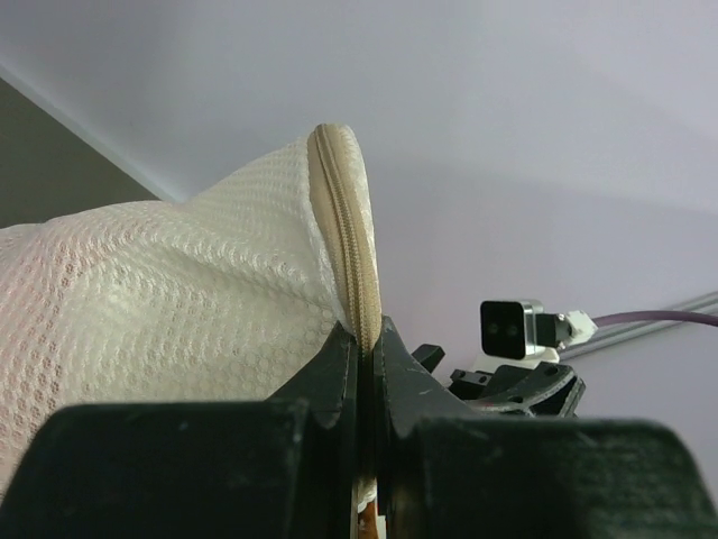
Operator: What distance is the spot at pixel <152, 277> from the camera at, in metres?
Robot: 0.189 metres
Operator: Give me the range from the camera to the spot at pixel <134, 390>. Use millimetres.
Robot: 172 millimetres
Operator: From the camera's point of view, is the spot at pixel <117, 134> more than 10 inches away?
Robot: Yes
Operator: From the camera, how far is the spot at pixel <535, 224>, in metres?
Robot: 0.767 metres
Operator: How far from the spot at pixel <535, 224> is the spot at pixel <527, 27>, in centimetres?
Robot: 32.6 centimetres
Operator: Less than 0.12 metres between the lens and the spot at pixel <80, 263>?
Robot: No
